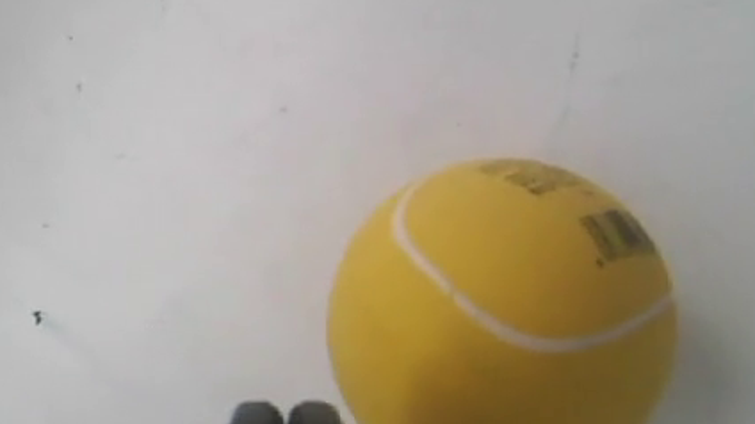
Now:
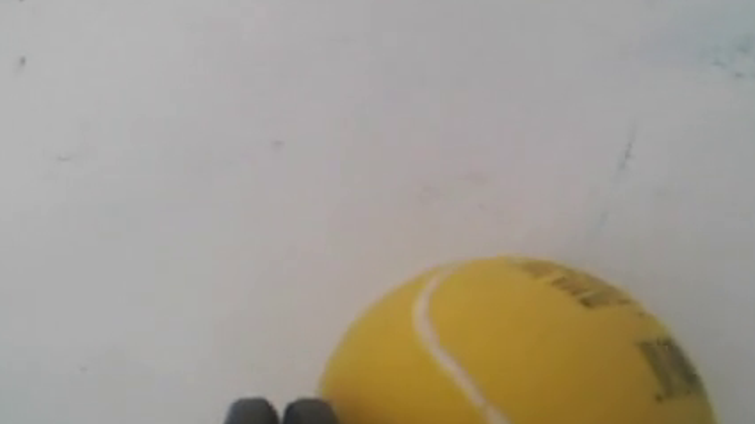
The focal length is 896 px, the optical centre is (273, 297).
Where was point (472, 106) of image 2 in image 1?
[436, 44]
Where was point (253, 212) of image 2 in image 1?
[272, 169]
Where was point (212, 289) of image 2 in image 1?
[249, 239]
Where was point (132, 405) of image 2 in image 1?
[200, 345]
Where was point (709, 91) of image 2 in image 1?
out of view
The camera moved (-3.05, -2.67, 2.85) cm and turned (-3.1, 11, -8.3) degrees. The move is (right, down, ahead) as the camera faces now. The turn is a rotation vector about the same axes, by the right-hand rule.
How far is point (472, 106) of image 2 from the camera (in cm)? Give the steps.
Same point in image 1: (436, 44)
Lens distortion: small
Corrected for the turn = (436, 44) rotated by (3.1, -11, 8.3) degrees = (302, 10)
Disparity in x = 302 - 472 = -170 px
Pixels from centre = 302 - 273 = 29 px
Depth = (focal length × move right - pixels from centre × move ahead) / disparity = (896 × (-3.05) - 29 × 2.85) / (-170) = (-2732.8 - 82.65) / (-170) = -2815.45 / (-170) = 16.6 cm
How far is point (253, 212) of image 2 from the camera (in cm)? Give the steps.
Same point in image 1: (272, 169)
Lens distortion: small
Corrected for the turn = (272, 169) rotated by (3.1, -11, 8.3) degrees = (120, 105)
Disparity in x = 120 - 253 = -133 px
Pixels from centre = 120 - 273 = -153 px
Depth = (focal length × move right - pixels from centre × move ahead) / disparity = (896 × (-3.05) - (-153) × 2.85) / (-133) = (-2732.8 - (-436.05)) / (-133) = -2296.75 / (-133) = 17.3 cm
